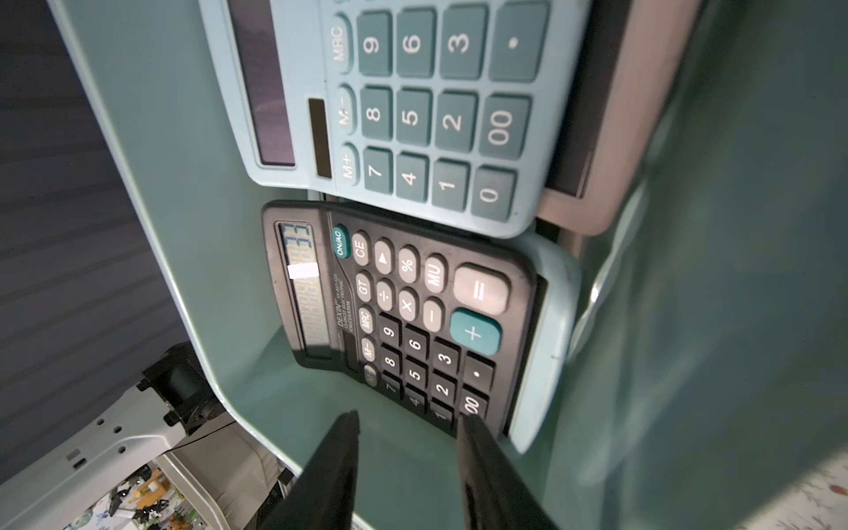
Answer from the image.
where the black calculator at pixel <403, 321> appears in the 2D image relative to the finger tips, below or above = above
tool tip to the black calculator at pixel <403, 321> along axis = 6.7 centimetres
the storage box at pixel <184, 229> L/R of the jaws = left
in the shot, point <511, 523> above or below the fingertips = below
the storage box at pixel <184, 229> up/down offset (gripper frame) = up by 3.3 centimetres
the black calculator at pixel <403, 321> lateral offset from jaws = left by 0.5 centimetres
